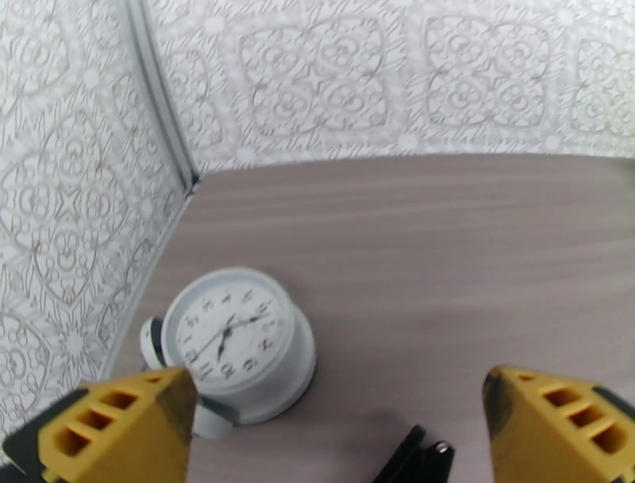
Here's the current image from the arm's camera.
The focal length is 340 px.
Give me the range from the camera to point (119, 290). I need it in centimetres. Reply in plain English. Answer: Point (119, 290) has a depth from the camera of 35.5 centimetres.
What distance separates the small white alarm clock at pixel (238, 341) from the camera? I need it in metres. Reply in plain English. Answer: From the lens, the small white alarm clock at pixel (238, 341) is about 0.212 metres away.
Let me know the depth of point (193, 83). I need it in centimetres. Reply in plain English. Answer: Point (193, 83) appears at a camera distance of 41.6 centimetres.
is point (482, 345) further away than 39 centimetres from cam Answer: No.
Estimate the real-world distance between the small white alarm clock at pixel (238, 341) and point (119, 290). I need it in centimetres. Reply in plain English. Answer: The distance from the small white alarm clock at pixel (238, 341) to point (119, 290) is 25.4 centimetres.
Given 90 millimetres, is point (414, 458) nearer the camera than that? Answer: No.
